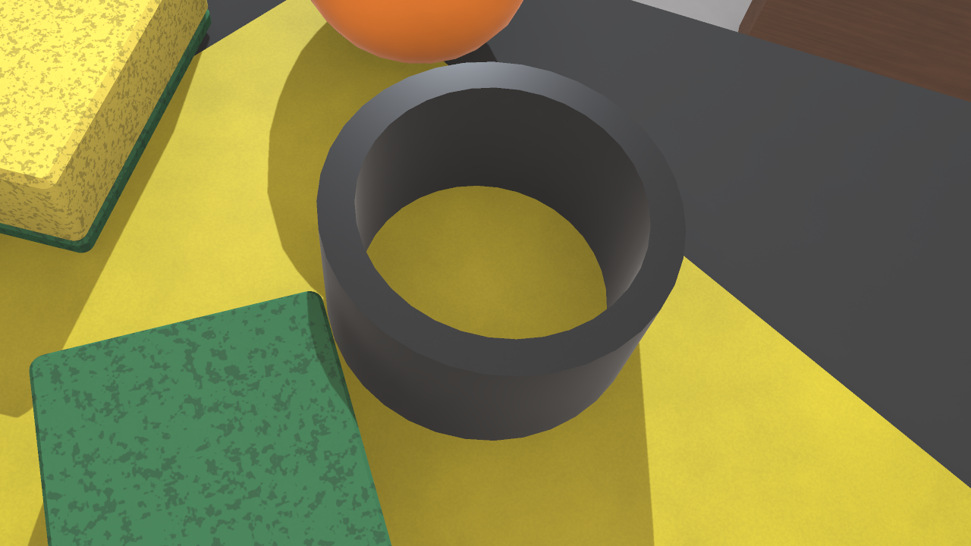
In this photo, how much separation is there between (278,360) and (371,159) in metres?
0.059

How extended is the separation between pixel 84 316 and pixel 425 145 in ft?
0.355

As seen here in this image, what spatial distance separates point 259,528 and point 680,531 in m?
0.112

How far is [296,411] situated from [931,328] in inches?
7.95

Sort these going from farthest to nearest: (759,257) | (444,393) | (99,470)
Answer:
(759,257) → (444,393) → (99,470)

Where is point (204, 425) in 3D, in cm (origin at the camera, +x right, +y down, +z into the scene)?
(-6.4, 3.5, 19.7)

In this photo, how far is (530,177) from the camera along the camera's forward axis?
0.271m

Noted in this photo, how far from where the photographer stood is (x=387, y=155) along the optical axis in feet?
0.781

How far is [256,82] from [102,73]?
59mm

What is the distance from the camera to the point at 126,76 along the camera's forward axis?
0.810 ft

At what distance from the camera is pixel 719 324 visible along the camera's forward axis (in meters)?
0.265

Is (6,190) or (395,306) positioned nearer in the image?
(395,306)

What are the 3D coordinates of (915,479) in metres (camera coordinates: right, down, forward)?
(0.124, 0.060, 0.247)

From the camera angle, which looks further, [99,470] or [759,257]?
[759,257]

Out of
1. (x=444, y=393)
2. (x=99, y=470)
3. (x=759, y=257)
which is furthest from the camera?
(x=759, y=257)

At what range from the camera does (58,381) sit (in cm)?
19.8

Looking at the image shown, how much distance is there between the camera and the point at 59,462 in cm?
18.9

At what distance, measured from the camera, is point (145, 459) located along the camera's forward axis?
0.192 metres

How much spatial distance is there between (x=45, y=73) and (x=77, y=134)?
0.076 feet

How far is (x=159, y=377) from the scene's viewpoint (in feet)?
0.660

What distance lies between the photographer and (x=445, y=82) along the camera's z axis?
236 millimetres

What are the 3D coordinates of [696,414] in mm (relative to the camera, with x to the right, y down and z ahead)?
(61, 41, 250)
